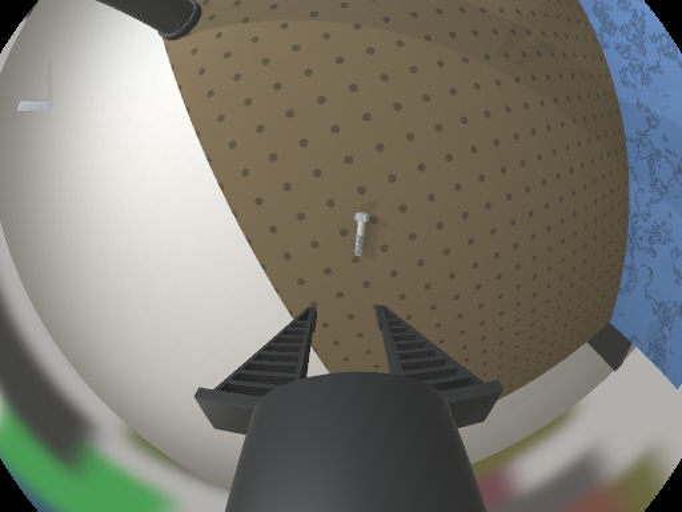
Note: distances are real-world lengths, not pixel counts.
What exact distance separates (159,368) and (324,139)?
2.293 meters

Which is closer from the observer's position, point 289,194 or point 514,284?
point 289,194

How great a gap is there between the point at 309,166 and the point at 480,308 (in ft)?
1.431

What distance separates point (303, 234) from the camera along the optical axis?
15.51 inches

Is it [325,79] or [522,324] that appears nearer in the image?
[325,79]

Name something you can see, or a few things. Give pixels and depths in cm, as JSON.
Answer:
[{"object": "bolt", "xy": [360, 231], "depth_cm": 37.9}]

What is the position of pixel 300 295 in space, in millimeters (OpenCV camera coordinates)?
(-73, 71, 436)

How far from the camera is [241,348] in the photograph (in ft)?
4.744

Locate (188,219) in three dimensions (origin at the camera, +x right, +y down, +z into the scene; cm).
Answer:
(-80.9, -19.4, 112.7)

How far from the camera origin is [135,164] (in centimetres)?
99.1

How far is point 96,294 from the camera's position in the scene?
1.305 m

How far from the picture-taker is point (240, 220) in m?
0.383

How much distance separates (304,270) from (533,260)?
48.0cm

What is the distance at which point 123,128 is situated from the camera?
0.901 metres

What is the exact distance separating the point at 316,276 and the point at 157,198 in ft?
3.998

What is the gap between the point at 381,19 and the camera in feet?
0.857

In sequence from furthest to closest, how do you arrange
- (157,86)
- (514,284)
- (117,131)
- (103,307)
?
1. (103,307)
2. (117,131)
3. (157,86)
4. (514,284)

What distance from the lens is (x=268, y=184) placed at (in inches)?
14.29
